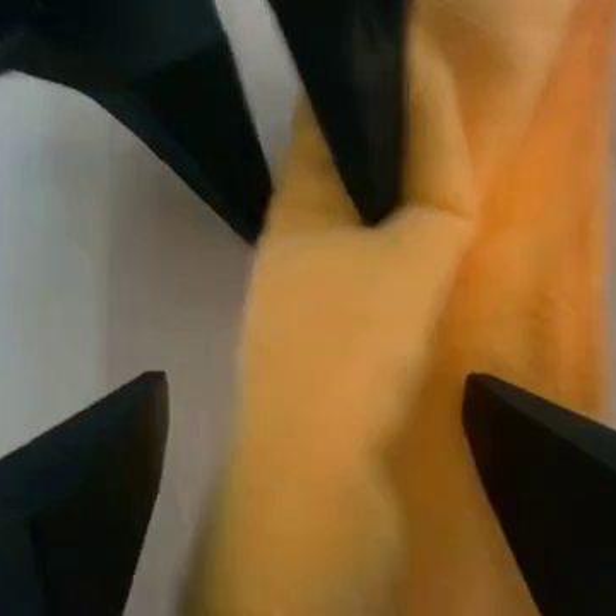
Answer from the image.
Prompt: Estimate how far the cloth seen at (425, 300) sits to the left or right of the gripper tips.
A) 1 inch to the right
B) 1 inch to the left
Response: A

